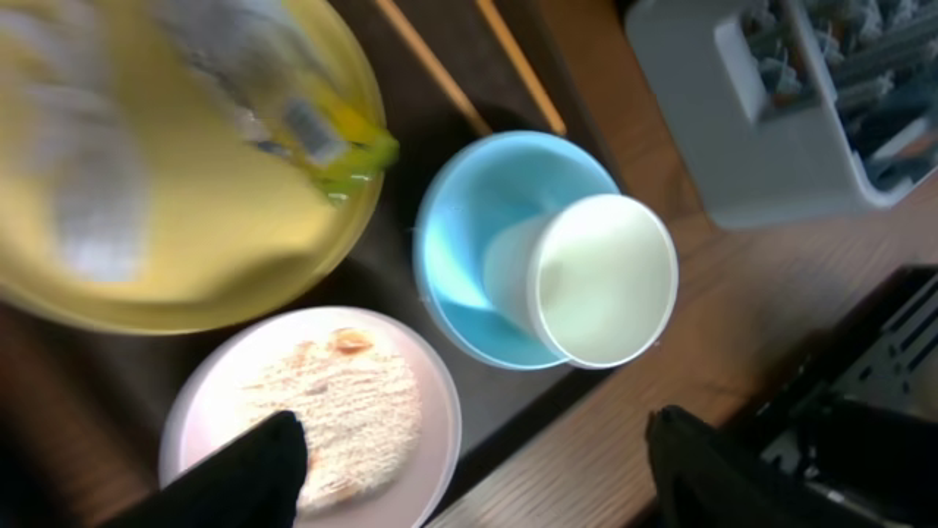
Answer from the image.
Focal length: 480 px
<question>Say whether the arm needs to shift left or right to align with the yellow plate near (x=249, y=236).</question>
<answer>left</answer>
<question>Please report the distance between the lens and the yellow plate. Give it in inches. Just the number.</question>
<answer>9.3</answer>
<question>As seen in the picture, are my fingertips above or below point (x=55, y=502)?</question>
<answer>above</answer>
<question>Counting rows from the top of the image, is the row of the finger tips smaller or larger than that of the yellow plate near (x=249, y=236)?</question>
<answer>larger</answer>
